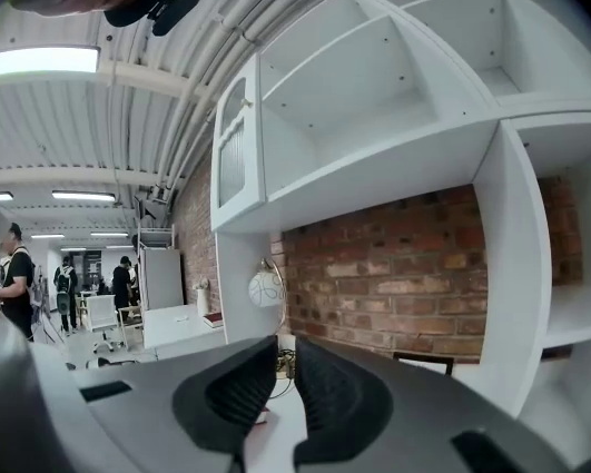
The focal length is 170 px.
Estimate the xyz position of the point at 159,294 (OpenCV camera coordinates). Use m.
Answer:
(-1.925, 0.784, 1.882)

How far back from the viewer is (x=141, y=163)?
2.12 meters

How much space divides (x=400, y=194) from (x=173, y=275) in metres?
2.76

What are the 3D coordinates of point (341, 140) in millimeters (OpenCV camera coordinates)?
(151, -317, 517)

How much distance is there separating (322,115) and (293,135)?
0.12 m

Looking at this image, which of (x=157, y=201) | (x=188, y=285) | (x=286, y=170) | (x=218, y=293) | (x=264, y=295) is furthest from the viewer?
(x=157, y=201)

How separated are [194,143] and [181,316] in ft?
6.00

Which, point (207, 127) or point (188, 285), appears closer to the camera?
point (207, 127)

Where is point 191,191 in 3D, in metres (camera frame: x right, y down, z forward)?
(-1.401, -0.636, 2.057)

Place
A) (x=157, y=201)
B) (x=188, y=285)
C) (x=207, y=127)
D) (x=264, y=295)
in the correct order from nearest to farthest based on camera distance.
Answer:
(x=264, y=295) < (x=207, y=127) < (x=188, y=285) < (x=157, y=201)

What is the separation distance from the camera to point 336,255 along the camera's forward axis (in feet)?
1.91

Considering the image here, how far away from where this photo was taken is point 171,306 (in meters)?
1.97

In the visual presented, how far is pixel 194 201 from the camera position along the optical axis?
1926 mm

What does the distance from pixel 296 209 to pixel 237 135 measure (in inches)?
12.24

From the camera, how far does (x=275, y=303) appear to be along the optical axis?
52.6 centimetres

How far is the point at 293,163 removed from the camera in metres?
0.46

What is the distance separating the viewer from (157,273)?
1925 millimetres

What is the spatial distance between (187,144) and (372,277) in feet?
7.09

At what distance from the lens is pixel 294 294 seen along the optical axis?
0.71m

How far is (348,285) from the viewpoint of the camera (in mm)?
544

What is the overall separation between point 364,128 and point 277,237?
0.56 metres

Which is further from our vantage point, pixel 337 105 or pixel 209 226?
pixel 209 226
